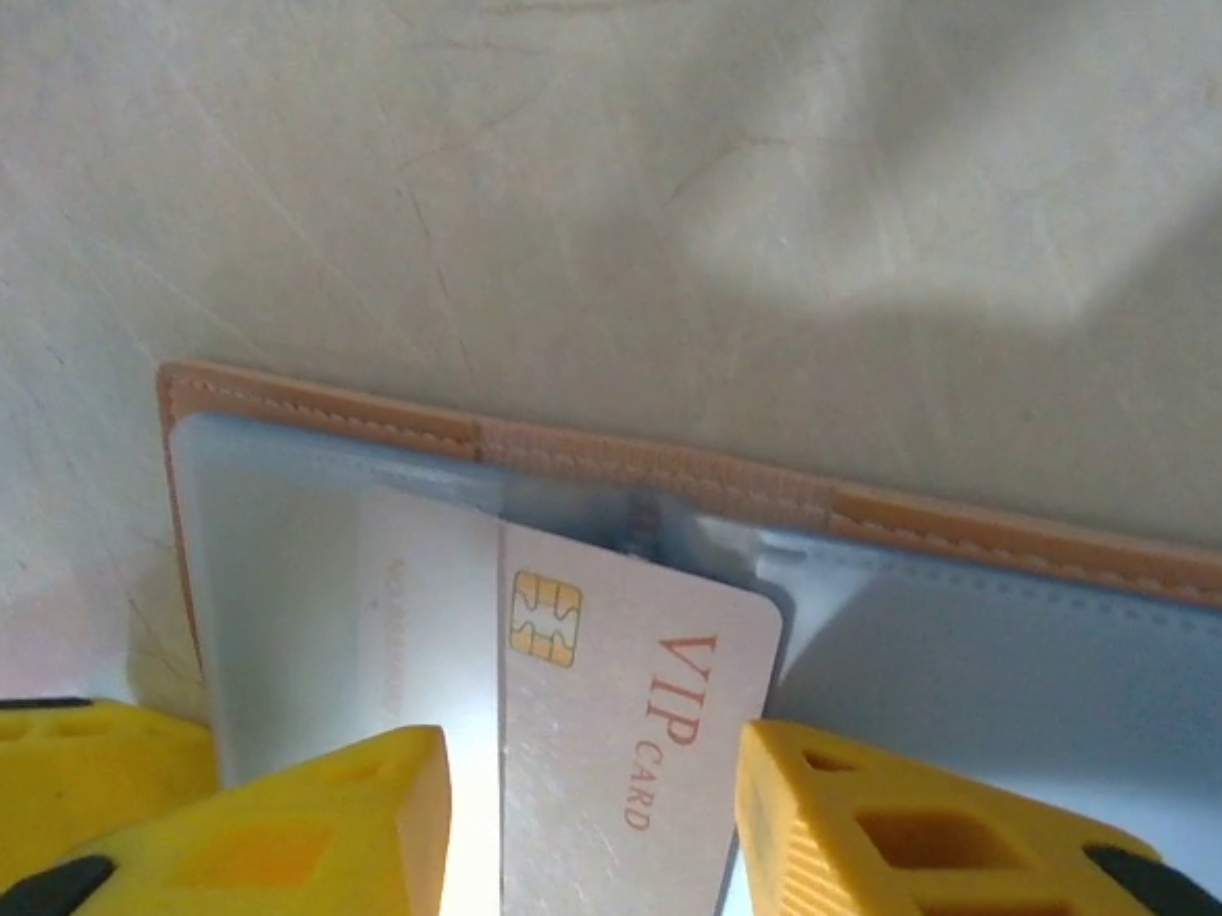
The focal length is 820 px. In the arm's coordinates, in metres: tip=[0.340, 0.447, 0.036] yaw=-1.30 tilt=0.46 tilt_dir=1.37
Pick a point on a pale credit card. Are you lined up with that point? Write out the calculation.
Pale credit card: pixel (635, 660)
Going straight down, the gripper lands at: (617, 731)
Error right in the picture ≈ 0.003 m
Error up in the picture ≈ 0.011 m
Picture right, in the arm's axes = (cos(yaw), sin(yaw)) = (cos(-1.30), sin(-1.30)) = (0.267, -0.964)
Picture up, in the arm's axes = (-sin(yaw), cos(yaw)) = (0.964, 0.267)
Move = error right × picture right + error up × picture up = 0.003 × (0.267, -0.964) + 0.011 × (0.964, 0.267) = (0.011, 0.000) m
Goal = tip + move = (0.340, 0.447) + (0.011, 0.000) = (0.351, 0.447) m
Length of the move = √(0.011² + 0.000²) = 0.011 m
Lined up (within 0.02 m)? 0.011 < 0.02, so yes
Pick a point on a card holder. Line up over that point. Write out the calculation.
Card holder: pixel (1089, 688)
Going straight down, the gripper lands at: (617, 731)
Error right in the picture ≈ 0.049 m
Error up in the picture ≈ 0.013 m
Picture right, in the arm's axes = (cos(yaw), sin(yaw)) = (cos(-1.30), sin(-1.30)) = (0.267, -0.964)
Picture up, in the arm's axes = (-sin(yaw), cos(yaw)) = (0.964, 0.267)
Move = error right × picture right + error up × picture up = 0.049 × (0.267, -0.964) + 0.013 × (0.964, 0.267) = (0.026, -0.044) m
Goal = tip + move = (0.340, 0.447) + (0.026, -0.044) = (0.366, 0.403) m
Length of the move = √(0.026² + (-0.044)²) = 0.051 m
Lined up to begin with (within 0.02 m)? 0.051 ≥ 0.02, so no
